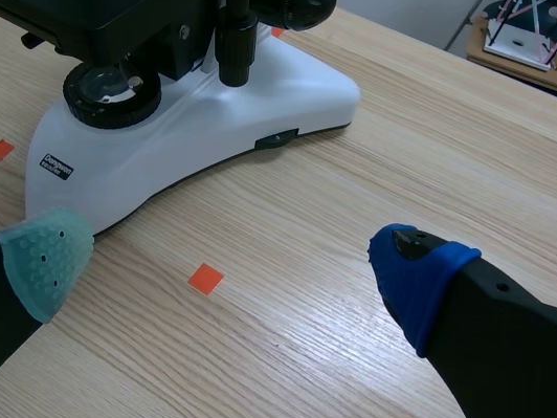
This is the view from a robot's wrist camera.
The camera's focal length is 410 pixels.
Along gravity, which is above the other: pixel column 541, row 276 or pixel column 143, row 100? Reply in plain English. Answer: Pixel column 143, row 100 is higher.
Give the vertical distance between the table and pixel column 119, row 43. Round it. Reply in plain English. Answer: Its height is 17 cm.
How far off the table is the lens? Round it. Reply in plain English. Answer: It's 28 cm up.
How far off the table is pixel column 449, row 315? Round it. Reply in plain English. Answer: Its height is 19 cm.
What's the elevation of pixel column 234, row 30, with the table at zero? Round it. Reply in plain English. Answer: Its height is 12 cm.
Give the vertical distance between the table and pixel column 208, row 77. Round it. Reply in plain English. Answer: Its height is 7 cm.
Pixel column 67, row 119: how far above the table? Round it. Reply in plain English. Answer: Its height is 7 cm.
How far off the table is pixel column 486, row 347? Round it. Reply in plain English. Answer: Its height is 20 cm.
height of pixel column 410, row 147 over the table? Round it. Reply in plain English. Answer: Its height is 0 cm.
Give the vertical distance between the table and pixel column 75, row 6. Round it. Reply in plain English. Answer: Its height is 18 cm.
